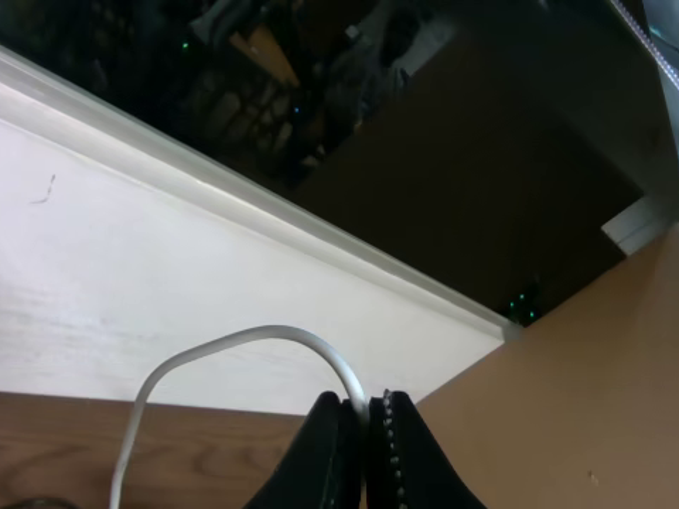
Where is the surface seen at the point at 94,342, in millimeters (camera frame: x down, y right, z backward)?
(103, -286, -549)

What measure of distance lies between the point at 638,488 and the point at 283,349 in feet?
2.123

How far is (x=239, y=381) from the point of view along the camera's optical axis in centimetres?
73.2

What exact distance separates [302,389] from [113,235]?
1.603 feet

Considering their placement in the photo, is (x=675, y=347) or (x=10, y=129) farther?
(x=675, y=347)

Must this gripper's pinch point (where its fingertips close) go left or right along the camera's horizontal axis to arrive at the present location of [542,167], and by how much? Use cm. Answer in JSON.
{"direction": "right", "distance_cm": 33.3}

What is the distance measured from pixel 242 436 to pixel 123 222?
0.475 metres

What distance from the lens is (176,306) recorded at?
0.548 metres

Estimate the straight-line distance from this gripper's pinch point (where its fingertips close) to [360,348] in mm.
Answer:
703

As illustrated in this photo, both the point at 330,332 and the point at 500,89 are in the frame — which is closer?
the point at 500,89

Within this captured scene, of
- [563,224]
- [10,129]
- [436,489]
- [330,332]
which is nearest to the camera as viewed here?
[436,489]

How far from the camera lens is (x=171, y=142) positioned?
1.417 feet

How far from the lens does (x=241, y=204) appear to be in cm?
46.8

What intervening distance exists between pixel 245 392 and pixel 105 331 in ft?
0.945

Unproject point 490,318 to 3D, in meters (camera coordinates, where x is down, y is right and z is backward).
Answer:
(0.131, 0.306, -0.917)

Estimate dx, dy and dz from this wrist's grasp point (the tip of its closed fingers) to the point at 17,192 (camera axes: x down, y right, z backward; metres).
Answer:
(-0.083, -0.263, -0.286)

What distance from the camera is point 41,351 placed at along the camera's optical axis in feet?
1.740

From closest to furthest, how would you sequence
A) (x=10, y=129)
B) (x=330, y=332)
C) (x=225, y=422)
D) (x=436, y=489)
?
(x=436, y=489), (x=10, y=129), (x=330, y=332), (x=225, y=422)

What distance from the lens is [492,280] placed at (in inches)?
37.41

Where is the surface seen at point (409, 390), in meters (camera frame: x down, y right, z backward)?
(0.305, 0.157, -1.019)

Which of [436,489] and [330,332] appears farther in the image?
[330,332]

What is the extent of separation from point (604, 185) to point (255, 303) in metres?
0.682

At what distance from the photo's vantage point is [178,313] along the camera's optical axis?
55.8 centimetres

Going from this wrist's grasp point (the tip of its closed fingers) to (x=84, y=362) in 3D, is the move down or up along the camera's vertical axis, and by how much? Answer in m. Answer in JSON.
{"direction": "down", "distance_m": 0.097}

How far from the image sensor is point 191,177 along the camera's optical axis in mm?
424

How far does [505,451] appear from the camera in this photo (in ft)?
2.996

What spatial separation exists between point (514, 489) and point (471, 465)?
0.320 ft
